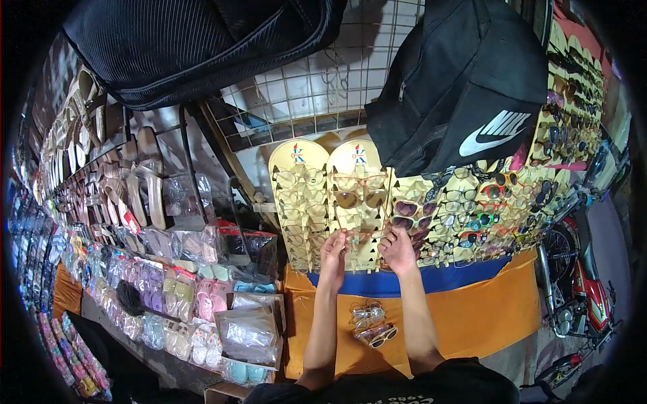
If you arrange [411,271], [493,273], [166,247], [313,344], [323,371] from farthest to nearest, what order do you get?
[493,273], [166,247], [411,271], [313,344], [323,371]

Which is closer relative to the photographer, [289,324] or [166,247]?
[166,247]

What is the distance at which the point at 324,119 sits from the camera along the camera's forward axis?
467mm

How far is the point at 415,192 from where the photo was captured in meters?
0.571

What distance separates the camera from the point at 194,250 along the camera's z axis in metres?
0.574

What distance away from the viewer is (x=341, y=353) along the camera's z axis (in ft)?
2.209

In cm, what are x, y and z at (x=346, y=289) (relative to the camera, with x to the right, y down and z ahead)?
(7.2, 34.8, 78.9)

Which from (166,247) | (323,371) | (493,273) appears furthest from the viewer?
(493,273)

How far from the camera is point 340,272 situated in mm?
472

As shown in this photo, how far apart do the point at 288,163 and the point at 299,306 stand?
0.581 metres

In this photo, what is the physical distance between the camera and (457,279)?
0.767m

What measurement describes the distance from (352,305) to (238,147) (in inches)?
28.46

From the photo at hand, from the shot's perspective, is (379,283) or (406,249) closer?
(406,249)

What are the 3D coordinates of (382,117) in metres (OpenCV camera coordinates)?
(0.106, -0.171, 0.380)

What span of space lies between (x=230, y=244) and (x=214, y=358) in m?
0.574

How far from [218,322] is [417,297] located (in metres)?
0.694

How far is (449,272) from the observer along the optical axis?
2.547ft

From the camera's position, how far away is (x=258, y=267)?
2.225ft

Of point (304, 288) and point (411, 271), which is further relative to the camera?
point (304, 288)

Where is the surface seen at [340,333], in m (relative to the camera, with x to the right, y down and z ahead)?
(0.048, 0.529, 0.723)

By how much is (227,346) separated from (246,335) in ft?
0.355

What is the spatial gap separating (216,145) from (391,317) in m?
0.857

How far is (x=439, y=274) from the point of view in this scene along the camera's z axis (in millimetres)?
792
